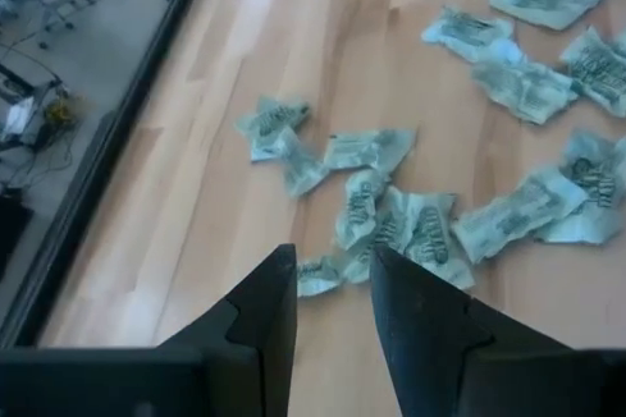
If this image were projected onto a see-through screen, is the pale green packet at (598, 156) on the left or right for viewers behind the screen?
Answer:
Left.
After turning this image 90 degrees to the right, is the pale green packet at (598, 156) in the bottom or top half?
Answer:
Bottom.
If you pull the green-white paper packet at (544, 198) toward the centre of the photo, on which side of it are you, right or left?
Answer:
Left.
